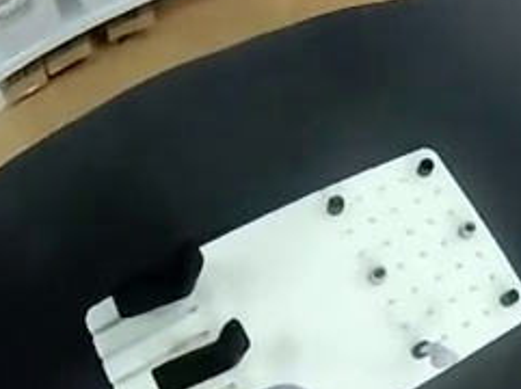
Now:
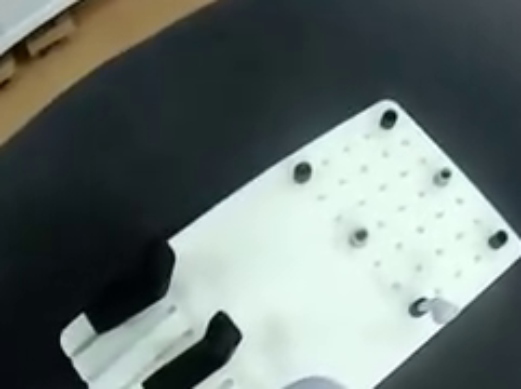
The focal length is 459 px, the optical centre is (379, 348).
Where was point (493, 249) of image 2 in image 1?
[503, 306]
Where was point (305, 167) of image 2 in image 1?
[339, 201]
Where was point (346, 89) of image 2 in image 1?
[390, 133]
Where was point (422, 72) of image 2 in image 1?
[466, 127]
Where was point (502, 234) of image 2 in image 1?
[514, 293]
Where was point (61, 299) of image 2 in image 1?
[96, 280]
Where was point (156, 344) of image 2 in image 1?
[173, 338]
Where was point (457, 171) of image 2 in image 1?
[482, 226]
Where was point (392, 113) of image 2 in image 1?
[429, 162]
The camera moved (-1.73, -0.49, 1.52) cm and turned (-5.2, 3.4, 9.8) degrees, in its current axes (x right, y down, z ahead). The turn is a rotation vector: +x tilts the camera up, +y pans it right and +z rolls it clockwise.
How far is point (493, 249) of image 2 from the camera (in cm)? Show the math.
Match in image 1: (503, 306)
Lens distortion: too large to triangulate
Depth ≈ 31.5 cm
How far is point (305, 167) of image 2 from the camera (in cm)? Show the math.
Match in image 1: (339, 201)
Lens distortion: too large to triangulate
Depth ≈ 28.2 cm
